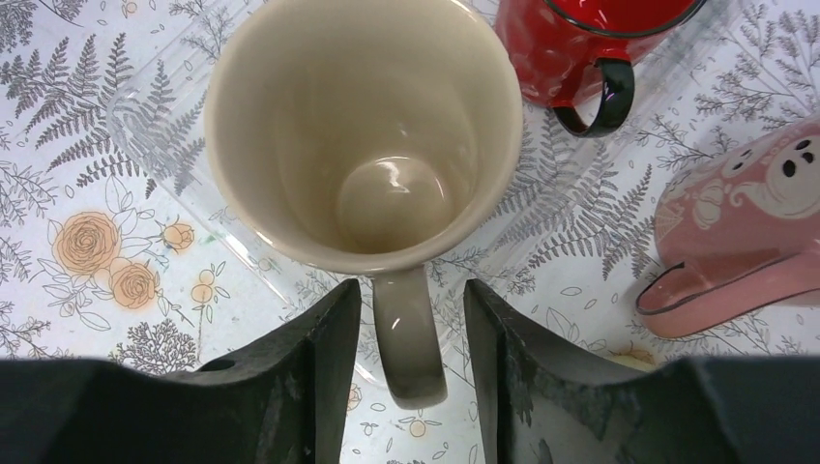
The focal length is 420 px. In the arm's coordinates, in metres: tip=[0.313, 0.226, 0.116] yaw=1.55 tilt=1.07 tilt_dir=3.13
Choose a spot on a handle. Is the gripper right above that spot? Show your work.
Handle: at (402, 309)
Where the gripper would land: (411, 288)
Gap right in the picture: about -0.003 m
Gap up in the picture: about -0.008 m
Picture right, in the arm's axes = (cos(yaw), sin(yaw)) = (cos(1.55), sin(1.55)) = (0.021, 1.000)
Picture up, in the arm's axes = (-sin(yaw), cos(yaw)) = (-1.000, 0.021)
Move = gap right * picture right + gap up * picture up = -0.003 * (0.021, 1.000) + (-0.008) * (-1.000, 0.021) = (0.008, -0.003) m
Goal = tip + move = (0.313, 0.226) + (0.008, -0.003) = (0.321, 0.223) m
Length of the move = sqrt(0.008^2 + (-0.003)^2) = 0.009 m
Lined up (within 0.02 m)? 0.009 < 0.02, so yes
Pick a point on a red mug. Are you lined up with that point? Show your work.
Red mug: at (568, 38)
Where the gripper would land: (411, 288)
Gap right in the picture: about 0.071 m
Gap up in the picture: about 0.114 m
Picture right, in the arm's axes = (cos(yaw), sin(yaw)) = (cos(1.55), sin(1.55)) = (0.021, 1.000)
Picture up, in the arm's axes = (-sin(yaw), cos(yaw)) = (-1.000, 0.021)
Move = gap right * picture right + gap up * picture up = 0.071 * (0.021, 1.000) + 0.114 * (-1.000, 0.021) = (-0.113, 0.073) m
Goal = tip + move = (0.313, 0.226) + (-0.113, 0.073) = (0.200, 0.299) m
Length of the move = sqrt((-0.113)^2 + 0.073^2) = 0.135 m
Lined up (within 0.02 m)? 0.135 >= 0.02, so no
